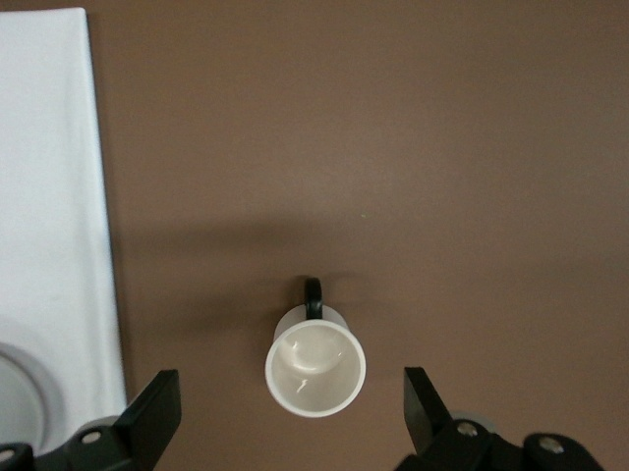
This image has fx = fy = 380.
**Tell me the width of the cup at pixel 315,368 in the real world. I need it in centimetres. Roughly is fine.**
9

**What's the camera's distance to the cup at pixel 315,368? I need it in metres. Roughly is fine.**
0.43

